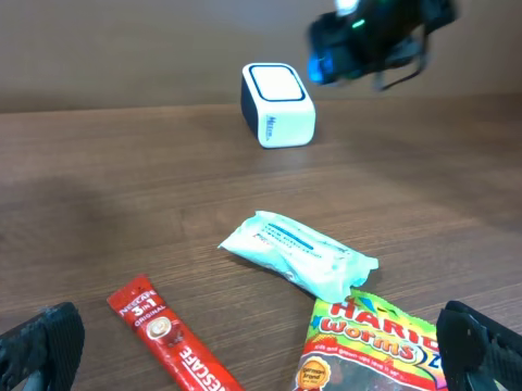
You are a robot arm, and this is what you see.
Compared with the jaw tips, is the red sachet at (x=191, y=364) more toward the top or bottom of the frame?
bottom
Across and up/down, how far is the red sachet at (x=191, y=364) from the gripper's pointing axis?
left: 4.8 cm; down: 13.6 cm
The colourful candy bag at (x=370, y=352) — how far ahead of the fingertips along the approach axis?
9.8 cm
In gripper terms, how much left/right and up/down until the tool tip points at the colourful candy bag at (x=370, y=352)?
right: 7.3 cm; down: 12.9 cm
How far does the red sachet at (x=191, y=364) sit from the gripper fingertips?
17.2 cm
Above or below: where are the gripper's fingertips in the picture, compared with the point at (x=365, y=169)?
below
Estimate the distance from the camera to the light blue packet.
32.2 cm
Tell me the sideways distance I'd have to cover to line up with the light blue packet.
right: 1.2 cm
